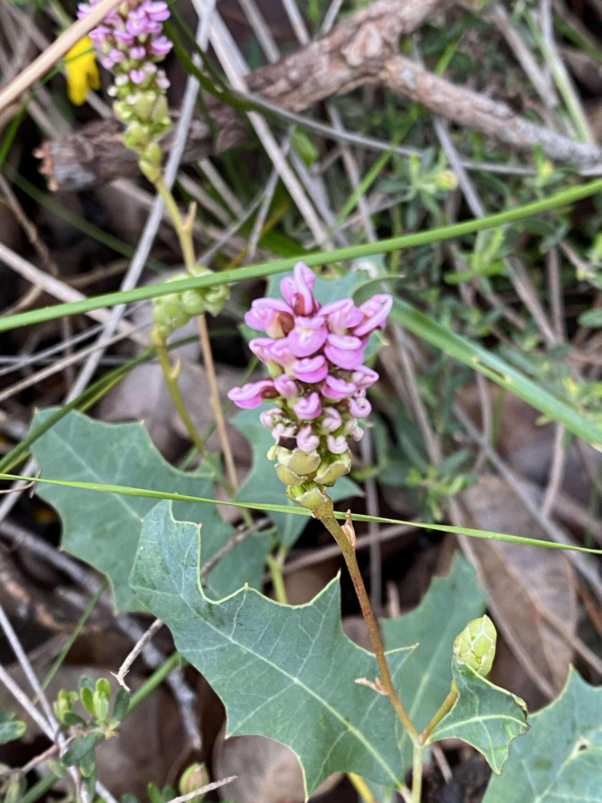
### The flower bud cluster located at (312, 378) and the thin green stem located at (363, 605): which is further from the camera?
thin green stem

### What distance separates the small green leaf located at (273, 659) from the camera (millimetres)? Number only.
194

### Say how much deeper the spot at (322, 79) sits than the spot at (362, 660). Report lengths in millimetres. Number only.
69

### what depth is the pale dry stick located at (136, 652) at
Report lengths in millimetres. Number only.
194

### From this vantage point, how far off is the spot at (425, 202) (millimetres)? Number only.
278

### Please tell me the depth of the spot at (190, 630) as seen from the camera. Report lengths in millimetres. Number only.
186

